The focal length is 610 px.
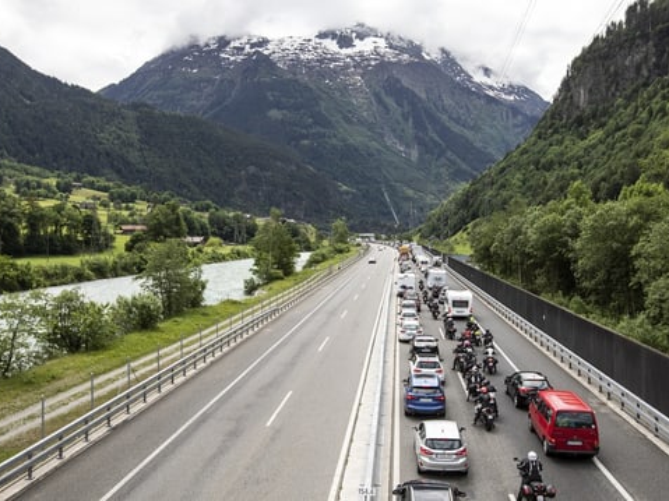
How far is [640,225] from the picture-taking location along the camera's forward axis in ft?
133

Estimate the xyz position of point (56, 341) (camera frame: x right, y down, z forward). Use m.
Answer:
(-17.33, 5.67, 38.95)

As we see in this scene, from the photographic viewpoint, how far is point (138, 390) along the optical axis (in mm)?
23330

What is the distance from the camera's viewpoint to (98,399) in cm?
2496

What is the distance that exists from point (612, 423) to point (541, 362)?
36.8 feet

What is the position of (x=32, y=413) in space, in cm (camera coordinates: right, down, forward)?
(-1144, 621, 2371)

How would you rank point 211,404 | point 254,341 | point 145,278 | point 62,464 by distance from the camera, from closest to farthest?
point 62,464
point 211,404
point 254,341
point 145,278

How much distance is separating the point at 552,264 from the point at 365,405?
39875 mm

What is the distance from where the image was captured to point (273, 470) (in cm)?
1622

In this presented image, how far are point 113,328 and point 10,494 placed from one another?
28229mm

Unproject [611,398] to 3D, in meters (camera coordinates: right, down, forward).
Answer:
(11.23, 6.02, 24.43)

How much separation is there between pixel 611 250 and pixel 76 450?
1406 inches

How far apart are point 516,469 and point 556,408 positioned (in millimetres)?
2321

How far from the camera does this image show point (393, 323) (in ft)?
154

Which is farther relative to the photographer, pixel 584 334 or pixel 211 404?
pixel 584 334

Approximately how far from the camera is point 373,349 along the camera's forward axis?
3550cm

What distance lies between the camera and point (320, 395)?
979 inches

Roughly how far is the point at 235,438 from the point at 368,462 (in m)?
6.19

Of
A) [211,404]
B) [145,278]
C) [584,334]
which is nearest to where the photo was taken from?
[211,404]

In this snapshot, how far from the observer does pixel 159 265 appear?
2234 inches

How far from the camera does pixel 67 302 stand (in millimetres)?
39270

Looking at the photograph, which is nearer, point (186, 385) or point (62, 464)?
point (62, 464)

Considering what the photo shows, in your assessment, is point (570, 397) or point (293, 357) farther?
point (293, 357)
